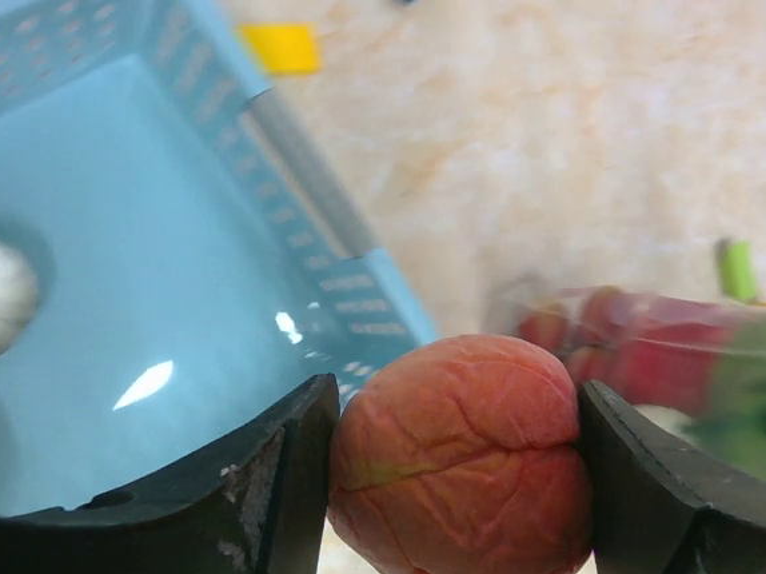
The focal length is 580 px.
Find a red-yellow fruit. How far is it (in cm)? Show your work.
Pixel: (459, 490)
Opposite edges: (331, 470), (585, 470)
Apparent size = 585 - 331 = 254 px
Actual size ≈ 5.5 cm
Depth = focal length · actual size / apparent size = 580 · 5.5 / 254 = 12.6 cm
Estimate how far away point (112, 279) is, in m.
0.280
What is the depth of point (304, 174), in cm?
24.8
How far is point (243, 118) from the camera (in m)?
0.252
